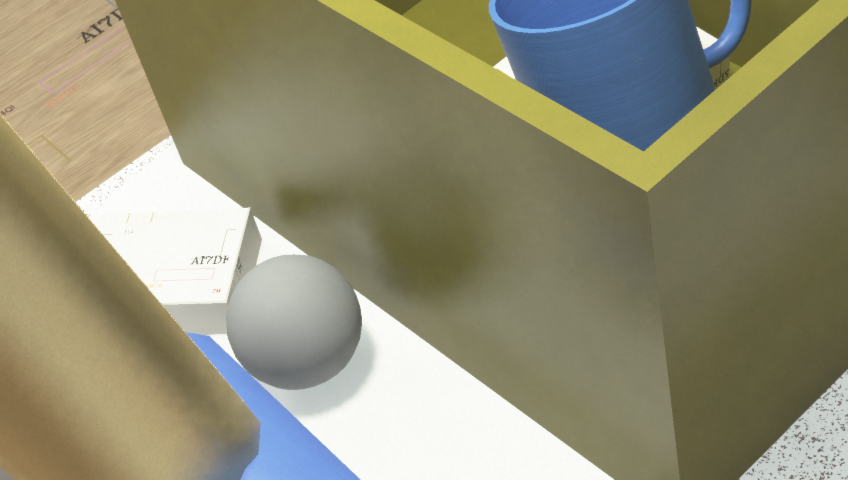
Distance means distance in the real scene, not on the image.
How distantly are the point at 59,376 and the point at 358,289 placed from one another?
342 mm

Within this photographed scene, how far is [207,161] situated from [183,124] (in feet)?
0.082

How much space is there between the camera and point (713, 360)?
64.0cm

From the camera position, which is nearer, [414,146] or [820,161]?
[820,161]

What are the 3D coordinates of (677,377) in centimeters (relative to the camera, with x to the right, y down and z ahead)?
(10.0, 5.4, 62.5)

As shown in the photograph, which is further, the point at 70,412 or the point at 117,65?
the point at 117,65

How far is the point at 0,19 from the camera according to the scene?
2178mm

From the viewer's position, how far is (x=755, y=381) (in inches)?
26.71

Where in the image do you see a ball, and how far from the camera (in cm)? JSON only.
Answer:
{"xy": [293, 322], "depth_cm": 74.9}

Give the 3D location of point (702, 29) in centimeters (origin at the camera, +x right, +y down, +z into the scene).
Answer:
(15.7, -11.8, 89.4)

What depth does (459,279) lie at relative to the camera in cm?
71.7

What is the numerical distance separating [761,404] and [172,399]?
10.94 inches

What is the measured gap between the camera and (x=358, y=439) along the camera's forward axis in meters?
0.769

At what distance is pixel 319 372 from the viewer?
30.01 inches

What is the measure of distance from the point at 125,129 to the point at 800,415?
137.6 centimetres

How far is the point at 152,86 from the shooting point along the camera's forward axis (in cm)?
87.6

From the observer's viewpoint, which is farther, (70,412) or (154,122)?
(154,122)

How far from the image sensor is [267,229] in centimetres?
87.5
